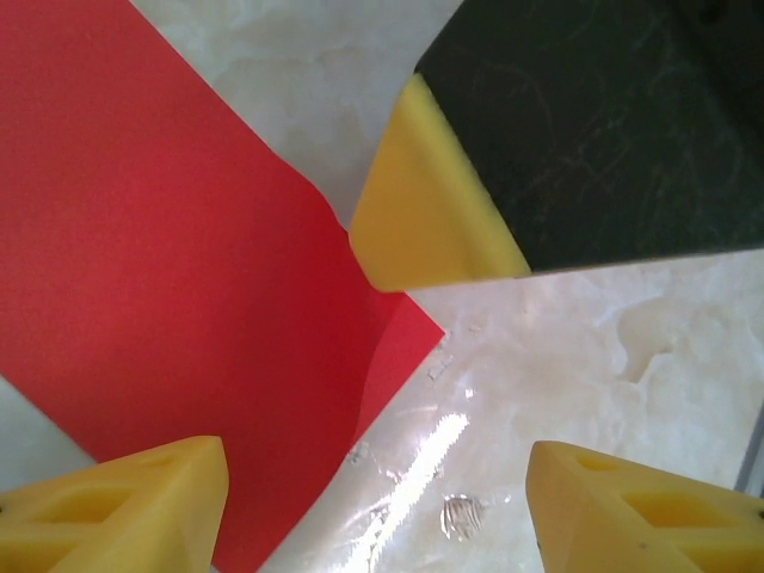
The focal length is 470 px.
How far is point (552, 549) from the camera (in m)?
0.08
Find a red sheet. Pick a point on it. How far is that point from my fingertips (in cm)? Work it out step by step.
Where the fingertips would meet: at (378, 462), depth ≈ 9.4 cm
Red sheet: at (154, 276), depth ≈ 13.2 cm
Ahead = object depth - fingertip depth = 13.2 - 9.4 = 3.8 cm
Right of the fingertips ≈ -6.3 cm
Down from the fingertips ≈ -3.8 cm
Straight-line distance = √(ahead² + right² + down²) = √(3.8² + (-6.3)² + (-3.8)²) = 8.3 cm
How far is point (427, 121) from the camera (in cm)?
6.8
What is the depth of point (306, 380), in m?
0.14
